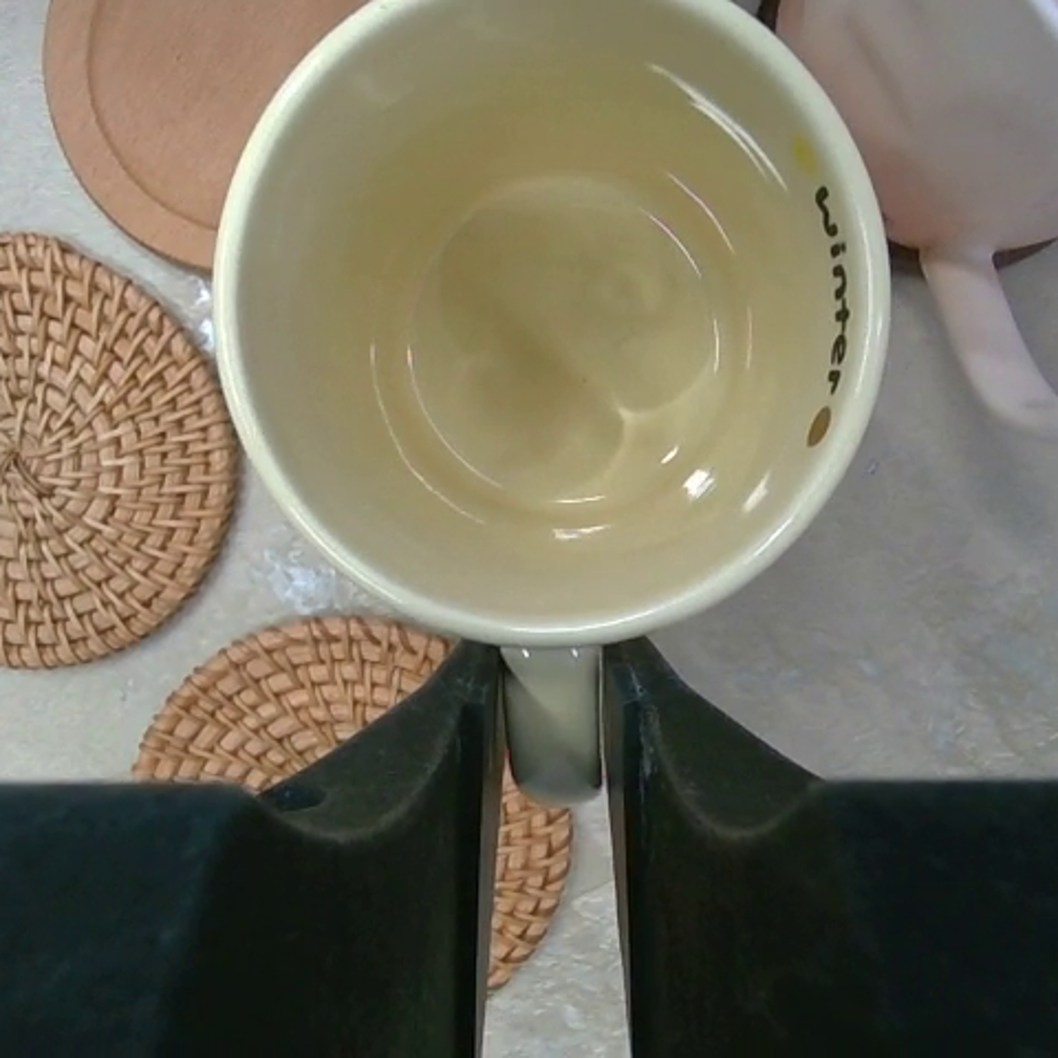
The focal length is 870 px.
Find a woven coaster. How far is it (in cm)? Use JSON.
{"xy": [40, 450], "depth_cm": 19.7}
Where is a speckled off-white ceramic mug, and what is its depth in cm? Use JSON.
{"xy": [554, 270], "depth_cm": 16.1}
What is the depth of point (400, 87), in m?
0.11
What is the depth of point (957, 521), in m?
0.21
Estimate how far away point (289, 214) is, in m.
0.11
